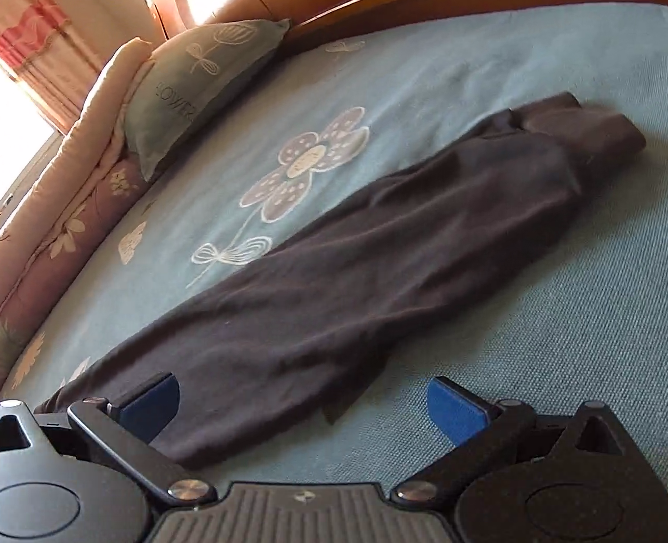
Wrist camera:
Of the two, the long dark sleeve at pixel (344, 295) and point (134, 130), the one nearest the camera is the long dark sleeve at pixel (344, 295).
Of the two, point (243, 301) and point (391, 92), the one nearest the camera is point (243, 301).
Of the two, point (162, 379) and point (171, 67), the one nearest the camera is point (162, 379).
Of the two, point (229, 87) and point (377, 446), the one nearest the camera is point (377, 446).
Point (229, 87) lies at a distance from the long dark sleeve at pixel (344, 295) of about 26.1 inches.
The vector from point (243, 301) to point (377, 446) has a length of 5.7 inches.
